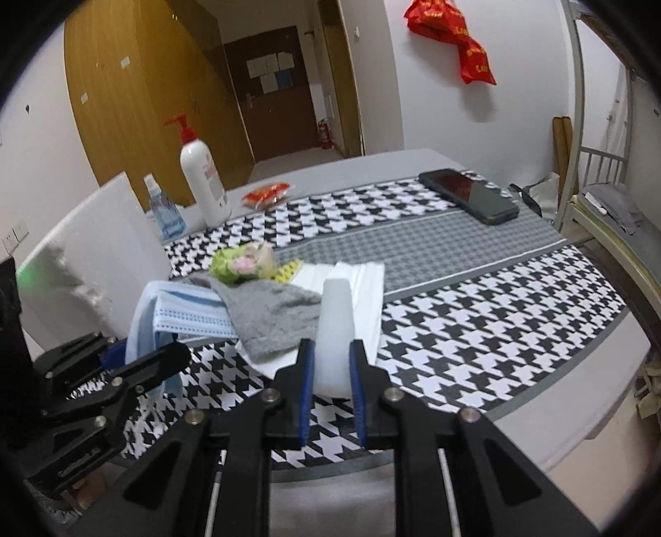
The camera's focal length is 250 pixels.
1. Camera-to-white sheets at (x=368, y=285) range (metres)?
0.216
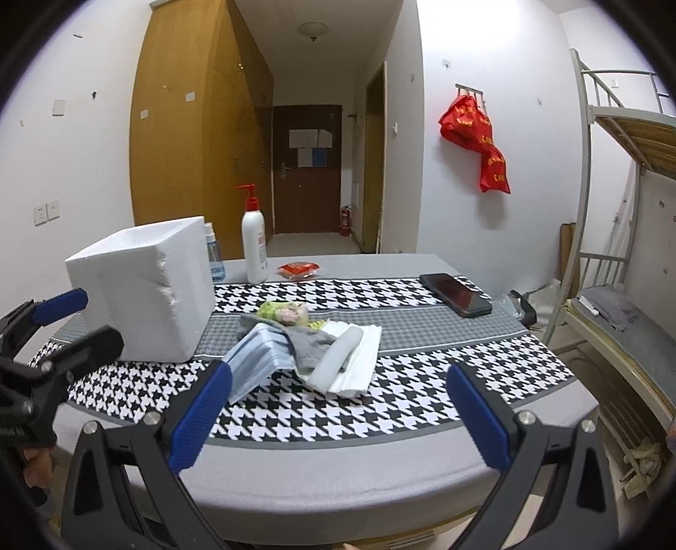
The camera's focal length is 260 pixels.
2. Camera-to-houndstooth cloth at (x=422, y=406) range (metres)?
0.242
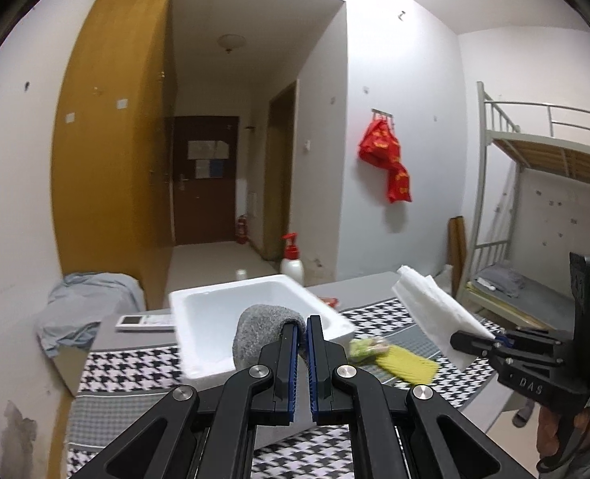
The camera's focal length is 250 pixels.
3. Camera-to-remote at (x=143, y=322) range (metres)?
0.448
